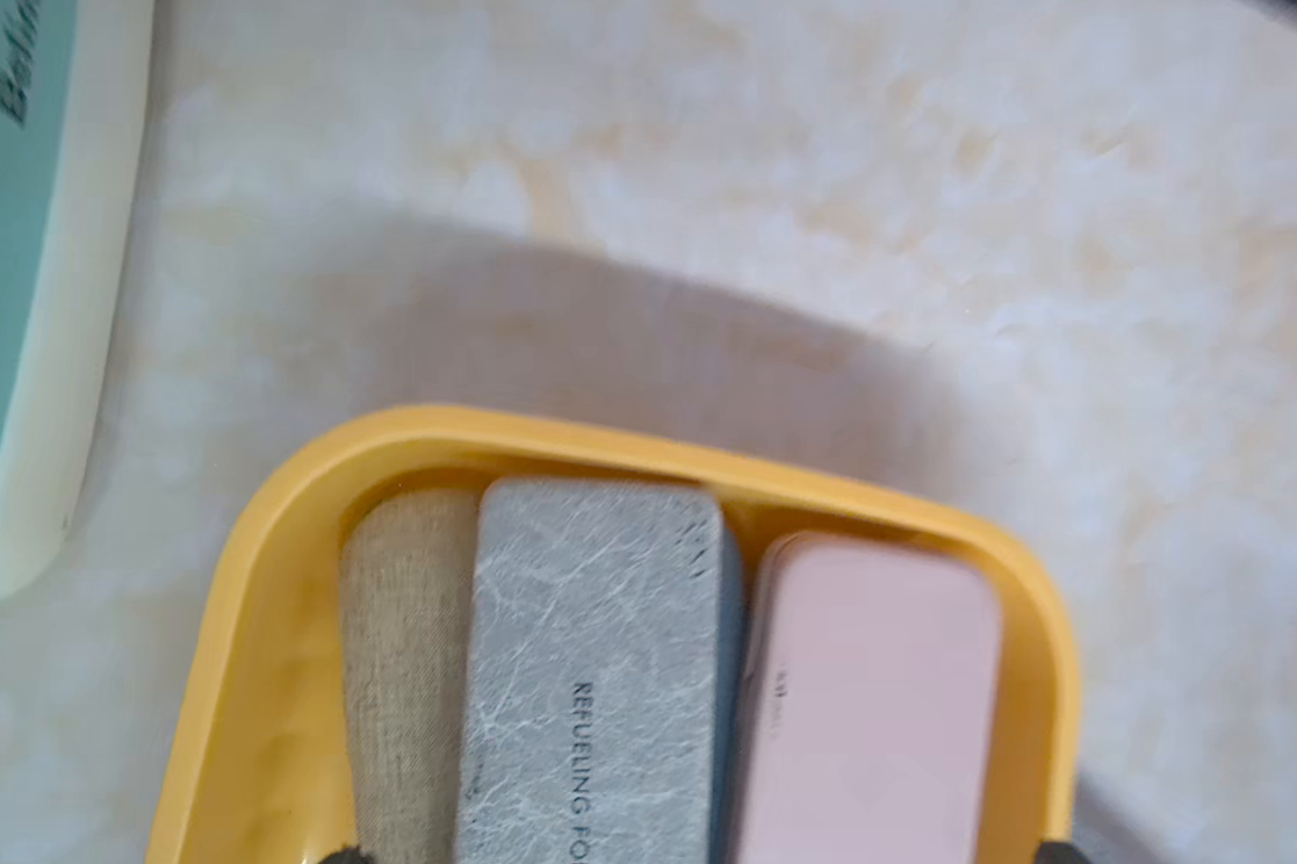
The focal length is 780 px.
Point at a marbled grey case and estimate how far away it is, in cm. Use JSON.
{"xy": [607, 580], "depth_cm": 20.1}
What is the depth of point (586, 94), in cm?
27.3
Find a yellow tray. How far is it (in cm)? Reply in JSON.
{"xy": [259, 807], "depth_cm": 20.9}
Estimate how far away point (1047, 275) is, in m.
0.32
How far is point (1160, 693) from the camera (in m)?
0.32
